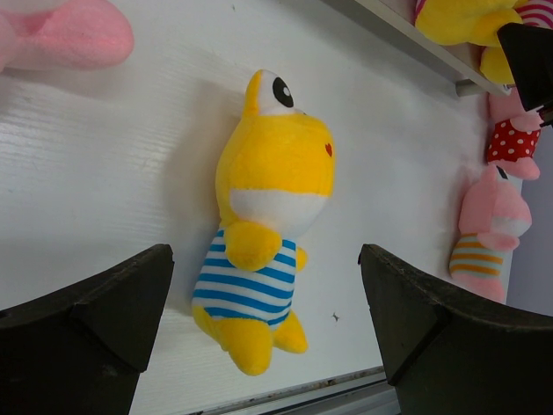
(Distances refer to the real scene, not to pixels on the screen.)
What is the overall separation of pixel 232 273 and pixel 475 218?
43.1cm

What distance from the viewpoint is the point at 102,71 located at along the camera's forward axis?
231 millimetres

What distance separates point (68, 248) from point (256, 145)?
14.1 centimetres

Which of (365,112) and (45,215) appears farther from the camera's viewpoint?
(365,112)

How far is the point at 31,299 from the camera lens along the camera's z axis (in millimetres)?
215

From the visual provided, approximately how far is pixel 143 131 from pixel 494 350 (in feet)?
0.811

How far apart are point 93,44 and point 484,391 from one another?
21.1cm

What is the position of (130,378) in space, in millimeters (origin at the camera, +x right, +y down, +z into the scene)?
(-47, 55, 109)

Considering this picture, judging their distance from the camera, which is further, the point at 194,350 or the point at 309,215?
the point at 194,350

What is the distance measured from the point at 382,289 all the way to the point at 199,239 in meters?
0.189

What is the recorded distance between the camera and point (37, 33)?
6.56 inches

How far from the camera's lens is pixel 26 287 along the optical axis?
21.3cm

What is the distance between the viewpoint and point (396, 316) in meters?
0.107

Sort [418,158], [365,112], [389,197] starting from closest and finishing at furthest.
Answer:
[365,112] → [389,197] → [418,158]

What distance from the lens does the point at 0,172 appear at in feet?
0.664

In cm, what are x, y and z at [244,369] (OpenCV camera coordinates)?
(-2.0, 10.1, 21.3)

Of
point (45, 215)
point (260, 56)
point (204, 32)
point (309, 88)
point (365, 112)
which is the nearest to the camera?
point (45, 215)

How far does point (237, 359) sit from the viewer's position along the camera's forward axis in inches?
8.41

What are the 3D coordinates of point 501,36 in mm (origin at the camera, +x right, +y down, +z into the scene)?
(198, -150, 299)

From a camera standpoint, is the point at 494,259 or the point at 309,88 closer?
the point at 309,88

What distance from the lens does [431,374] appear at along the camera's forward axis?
0.082m

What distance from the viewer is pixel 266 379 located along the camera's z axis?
13.15 inches

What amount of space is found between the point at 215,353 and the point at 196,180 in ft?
0.496
